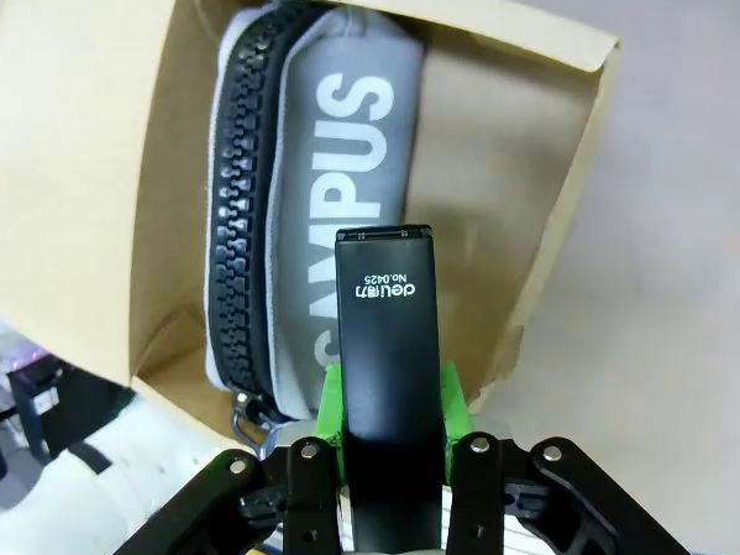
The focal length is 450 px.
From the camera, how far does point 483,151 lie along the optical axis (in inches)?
8.77

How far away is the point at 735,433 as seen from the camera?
203mm

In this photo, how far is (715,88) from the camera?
0.166 meters

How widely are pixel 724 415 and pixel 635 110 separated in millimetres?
187

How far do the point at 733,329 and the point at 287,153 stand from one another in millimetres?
251

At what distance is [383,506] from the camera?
0.116 m

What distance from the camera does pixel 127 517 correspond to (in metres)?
0.359

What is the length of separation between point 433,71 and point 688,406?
0.241 metres

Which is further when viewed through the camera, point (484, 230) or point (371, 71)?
point (484, 230)

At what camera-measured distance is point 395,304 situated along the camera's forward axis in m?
0.118

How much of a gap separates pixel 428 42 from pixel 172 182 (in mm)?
157

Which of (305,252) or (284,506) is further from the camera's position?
(305,252)

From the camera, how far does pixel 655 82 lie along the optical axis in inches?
7.03

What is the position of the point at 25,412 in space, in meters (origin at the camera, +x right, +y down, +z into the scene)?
(-1.478, 0.574, 1.470)

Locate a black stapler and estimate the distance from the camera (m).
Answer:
[391,349], 0.117 m

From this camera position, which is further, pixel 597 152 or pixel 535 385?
pixel 535 385

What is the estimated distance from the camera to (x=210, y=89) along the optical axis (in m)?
0.221

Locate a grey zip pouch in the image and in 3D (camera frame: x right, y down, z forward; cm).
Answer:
[344,187], at (-1.2, -4.3, 21.3)

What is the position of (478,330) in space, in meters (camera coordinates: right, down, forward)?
(0.062, 0.030, 0.250)
